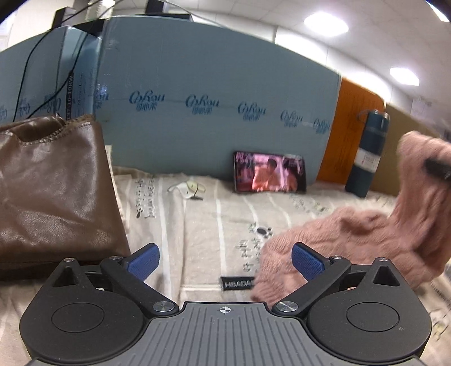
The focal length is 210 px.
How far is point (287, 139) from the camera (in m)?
0.388
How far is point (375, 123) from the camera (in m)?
0.385
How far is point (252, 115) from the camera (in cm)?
34.3
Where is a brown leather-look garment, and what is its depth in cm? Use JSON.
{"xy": [60, 211], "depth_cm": 13.8}
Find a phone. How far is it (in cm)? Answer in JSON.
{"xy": [257, 172], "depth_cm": 37.0}
